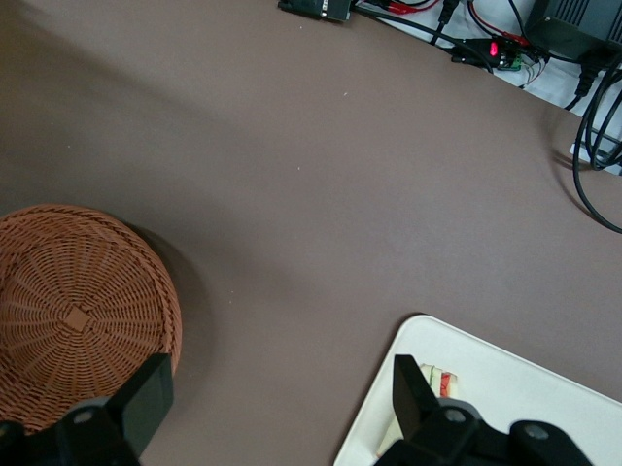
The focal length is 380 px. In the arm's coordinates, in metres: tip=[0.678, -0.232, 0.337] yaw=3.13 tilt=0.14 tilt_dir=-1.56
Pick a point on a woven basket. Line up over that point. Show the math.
Woven basket: at (89, 305)
Going straight down, the gripper lands at: (304, 271)
Gap right in the image ≈ -0.276 m
Gap up in the image ≈ -0.039 m
Image right, in the arm's axes = (cos(yaw), sin(yaw)) = (cos(3.13), sin(3.13)) = (-1.000, 0.012)
Image up, in the arm's axes = (-sin(yaw), cos(yaw)) = (-0.012, -1.000)
Move = gap right × image right + gap up × image up = -0.276 × (-1.000, 0.012) + (-0.039) × (-0.012, -1.000) = (0.276, 0.036) m
New position = tip + move = (0.678, -0.232) + (0.276, 0.036) = (0.954, -0.196) m
Length of the move = √(0.276² + 0.036²) = 0.278 m
Lined up before the move (within 0.02 m)? 0.278 ≥ 0.02, so no
